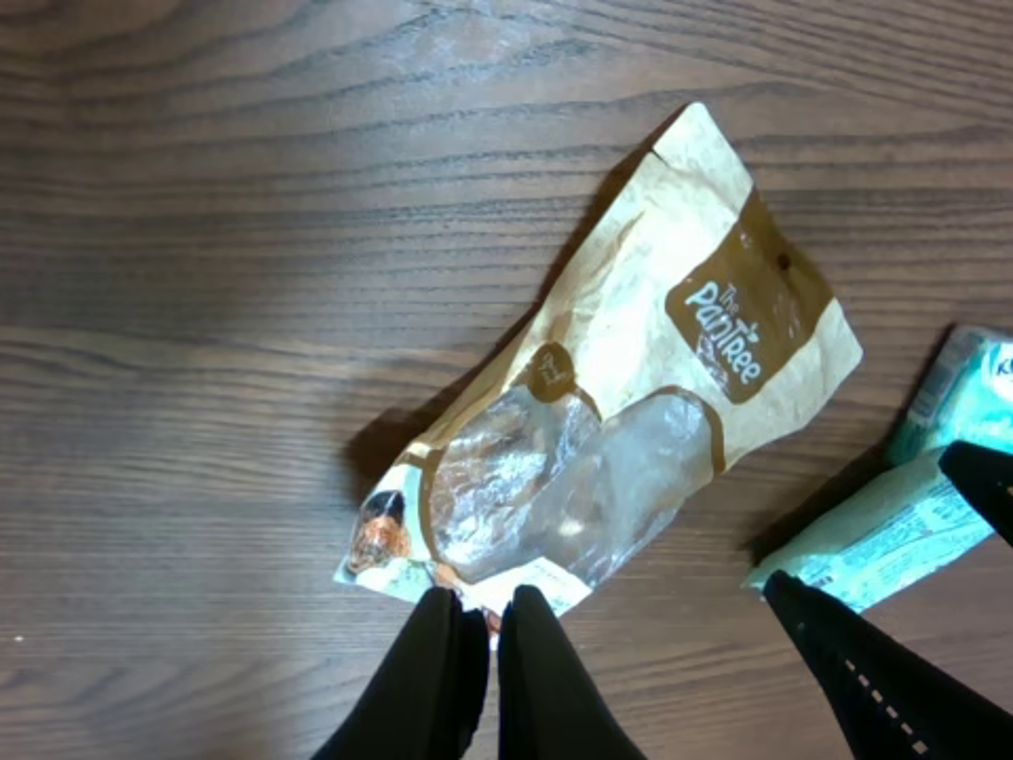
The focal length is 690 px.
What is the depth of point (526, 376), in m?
0.264
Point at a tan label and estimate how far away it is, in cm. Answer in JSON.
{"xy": [750, 298], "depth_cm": 27.2}
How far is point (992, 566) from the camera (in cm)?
41.1
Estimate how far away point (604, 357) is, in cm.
25.5
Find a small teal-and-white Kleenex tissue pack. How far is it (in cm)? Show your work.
Position in the image: (906, 526)
Edges: (887, 450), (989, 535)
Apparent size = sqrt((989 - 887)^2 + (535 - 450)^2) = 133 px
Physical size: about 6.2 cm
Depth = focal length * physical size / apparent size = 690 * 6.2 / 133 = 32.2 cm
